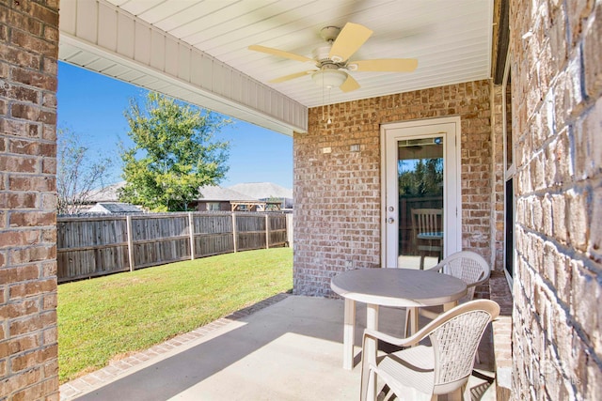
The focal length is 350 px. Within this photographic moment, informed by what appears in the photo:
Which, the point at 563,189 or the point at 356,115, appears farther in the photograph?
the point at 356,115

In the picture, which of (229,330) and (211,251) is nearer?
(229,330)

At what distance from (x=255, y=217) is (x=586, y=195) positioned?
1140 centimetres

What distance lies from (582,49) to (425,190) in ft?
13.8

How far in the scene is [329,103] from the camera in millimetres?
5121

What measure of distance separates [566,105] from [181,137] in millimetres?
16245

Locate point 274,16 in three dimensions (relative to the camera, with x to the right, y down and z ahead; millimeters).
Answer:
(-213, -1462, 2748)

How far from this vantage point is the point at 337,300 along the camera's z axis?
486 centimetres

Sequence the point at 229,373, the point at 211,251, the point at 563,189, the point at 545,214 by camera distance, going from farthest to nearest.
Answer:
1. the point at 211,251
2. the point at 229,373
3. the point at 545,214
4. the point at 563,189

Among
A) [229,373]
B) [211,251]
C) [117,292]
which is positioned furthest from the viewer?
[211,251]

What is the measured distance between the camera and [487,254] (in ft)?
13.2

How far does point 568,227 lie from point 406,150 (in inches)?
168

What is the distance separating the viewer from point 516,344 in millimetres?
1237

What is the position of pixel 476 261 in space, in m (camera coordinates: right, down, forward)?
(1.63, 0.57, 3.23)

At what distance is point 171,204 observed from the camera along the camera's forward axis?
50.2 feet

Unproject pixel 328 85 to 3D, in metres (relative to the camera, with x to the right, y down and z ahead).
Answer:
(0.26, -1.07, 3.24)

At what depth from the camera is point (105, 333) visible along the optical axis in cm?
390

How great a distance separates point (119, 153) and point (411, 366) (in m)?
15.5

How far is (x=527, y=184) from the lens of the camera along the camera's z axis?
1.04m

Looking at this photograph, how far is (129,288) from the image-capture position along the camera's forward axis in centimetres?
620

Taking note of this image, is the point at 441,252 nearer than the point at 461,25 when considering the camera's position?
No

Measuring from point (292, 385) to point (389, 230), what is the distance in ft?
8.74

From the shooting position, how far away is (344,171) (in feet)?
16.5
